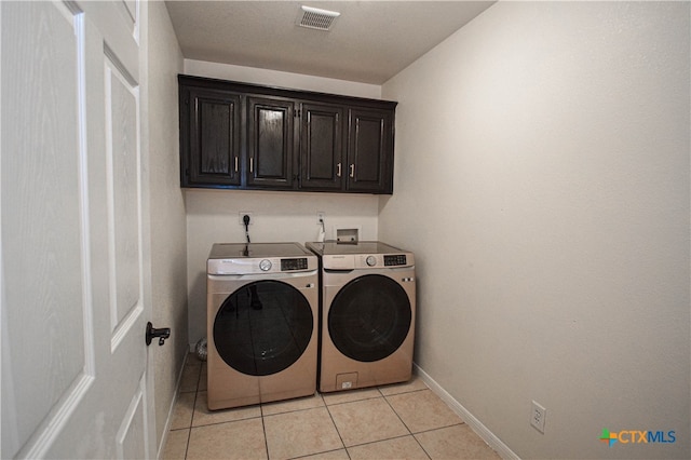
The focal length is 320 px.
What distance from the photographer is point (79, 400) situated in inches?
21.6

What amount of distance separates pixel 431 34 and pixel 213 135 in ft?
5.34

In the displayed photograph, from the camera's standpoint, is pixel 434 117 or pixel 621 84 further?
pixel 434 117

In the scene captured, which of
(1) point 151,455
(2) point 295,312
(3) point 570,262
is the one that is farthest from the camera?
(2) point 295,312

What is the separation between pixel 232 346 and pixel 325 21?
2038mm

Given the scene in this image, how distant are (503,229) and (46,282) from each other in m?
1.76

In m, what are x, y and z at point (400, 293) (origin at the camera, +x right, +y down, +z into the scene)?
(0.39, 0.45, 2.29)

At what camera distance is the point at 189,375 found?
2.41 meters

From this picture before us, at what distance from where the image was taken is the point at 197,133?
2281 mm

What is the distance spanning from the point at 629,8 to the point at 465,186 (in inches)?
39.7

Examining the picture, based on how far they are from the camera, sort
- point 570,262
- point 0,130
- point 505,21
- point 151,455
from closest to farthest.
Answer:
1. point 0,130
2. point 151,455
3. point 570,262
4. point 505,21

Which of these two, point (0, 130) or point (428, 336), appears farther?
point (428, 336)

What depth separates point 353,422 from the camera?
1960 millimetres

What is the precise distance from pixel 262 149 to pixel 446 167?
4.41 feet

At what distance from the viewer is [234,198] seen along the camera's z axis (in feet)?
9.04

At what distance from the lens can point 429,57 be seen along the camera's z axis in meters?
2.31

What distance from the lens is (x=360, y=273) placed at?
7.20 feet

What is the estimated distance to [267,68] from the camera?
271 cm

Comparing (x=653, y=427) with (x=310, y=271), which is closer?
(x=653, y=427)

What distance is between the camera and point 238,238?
279cm

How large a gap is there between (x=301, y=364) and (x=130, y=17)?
1.94 m

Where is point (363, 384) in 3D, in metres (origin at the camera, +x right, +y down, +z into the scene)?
(0.13, 1.09, 2.28)

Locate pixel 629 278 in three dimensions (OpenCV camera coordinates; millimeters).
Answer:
(1012, 171, 1152)
